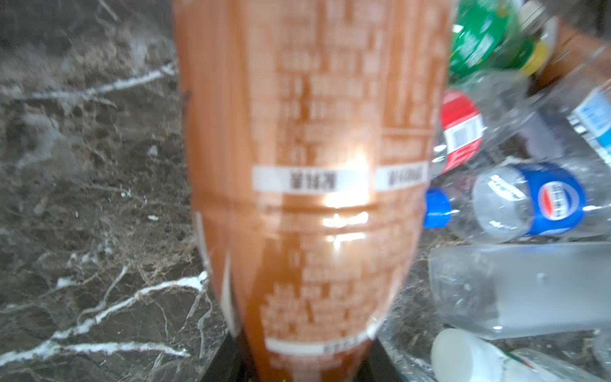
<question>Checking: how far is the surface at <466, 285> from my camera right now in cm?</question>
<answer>16.5 cm</answer>
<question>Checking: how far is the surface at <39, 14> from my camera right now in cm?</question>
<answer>18.1 cm</answer>
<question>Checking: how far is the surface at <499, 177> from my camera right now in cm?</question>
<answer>17.9 cm</answer>
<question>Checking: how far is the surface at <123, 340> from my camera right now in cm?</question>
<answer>15.9 cm</answer>
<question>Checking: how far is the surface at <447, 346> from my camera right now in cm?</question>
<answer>17.3 cm</answer>
